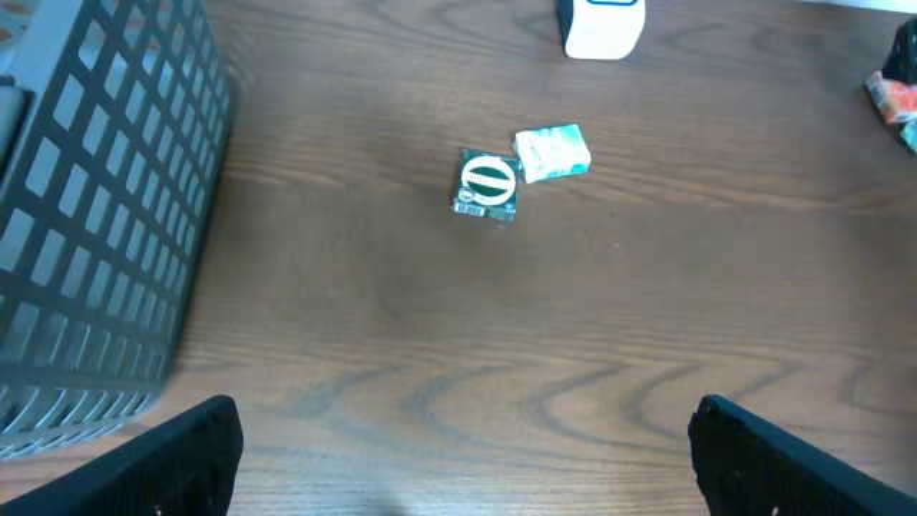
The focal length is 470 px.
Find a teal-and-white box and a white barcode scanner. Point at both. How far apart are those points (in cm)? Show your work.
Teal-and-white box: pixel (552, 151), depth: about 49.3 cm
White barcode scanner: pixel (599, 22), depth: about 53.7 cm
Difference across the image: about 17.3 cm
Depth difference = 53.7 - 49.3 = 4.4 cm
Distance = sqrt(difference across the image^2 + depth difference^2) = sqrt(17.3^2 + 4.4^2) = 17.9 cm
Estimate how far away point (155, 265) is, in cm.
33.7
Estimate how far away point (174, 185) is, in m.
0.348
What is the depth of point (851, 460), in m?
0.456
